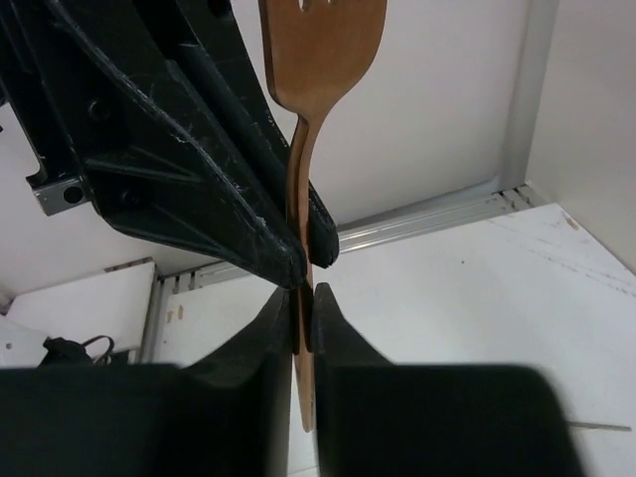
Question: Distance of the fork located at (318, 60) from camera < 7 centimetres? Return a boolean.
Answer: False

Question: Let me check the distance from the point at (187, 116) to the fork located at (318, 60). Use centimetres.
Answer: 3.7 centimetres.

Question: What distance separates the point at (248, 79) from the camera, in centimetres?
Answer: 11.2 centimetres.

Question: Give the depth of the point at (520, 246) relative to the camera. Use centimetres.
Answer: 62.4 centimetres.

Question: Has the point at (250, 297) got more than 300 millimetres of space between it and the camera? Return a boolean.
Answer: True

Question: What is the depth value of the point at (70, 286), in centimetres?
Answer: 73.9 centimetres.

